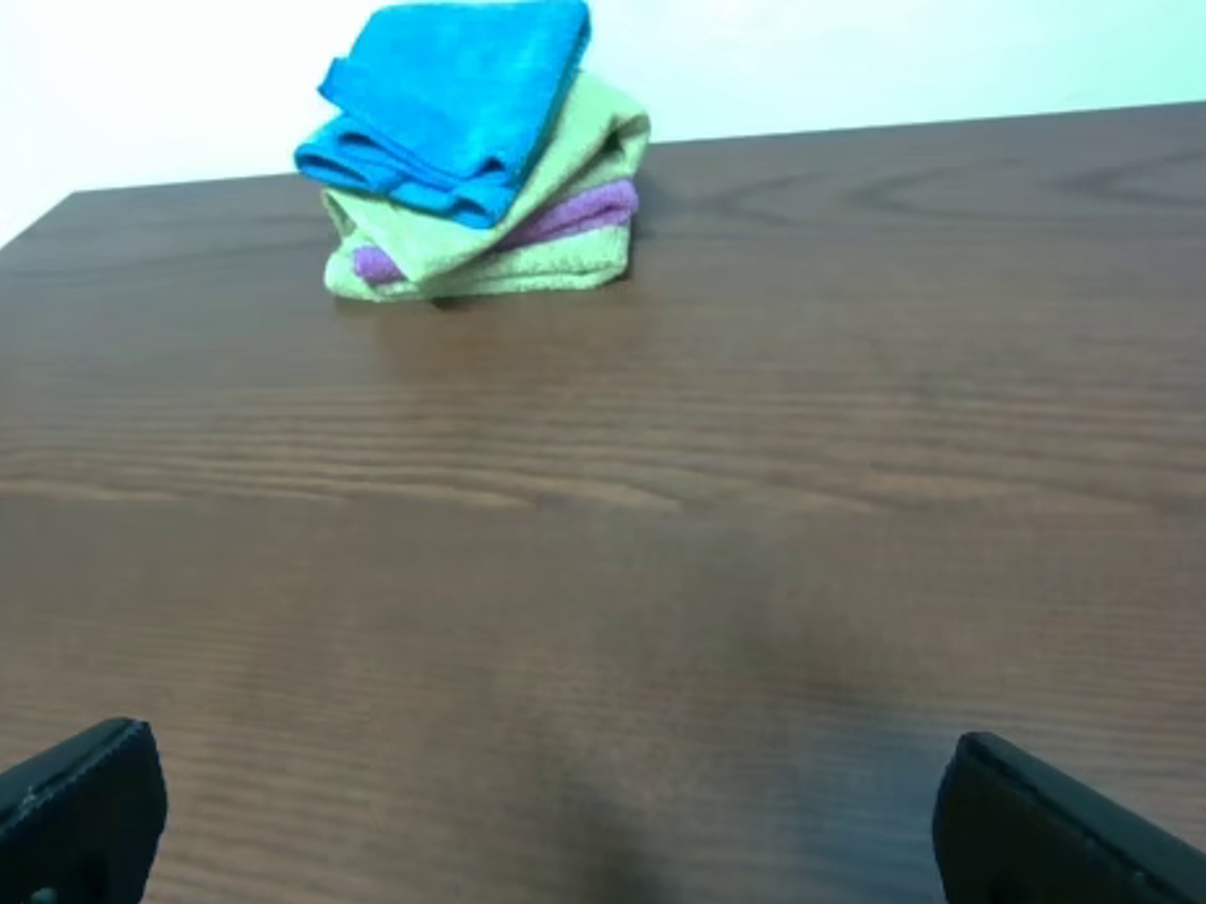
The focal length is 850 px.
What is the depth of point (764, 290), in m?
0.423
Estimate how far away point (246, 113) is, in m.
0.638
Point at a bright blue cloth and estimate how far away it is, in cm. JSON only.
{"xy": [446, 87], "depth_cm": 42.9}
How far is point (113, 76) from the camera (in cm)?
63.9
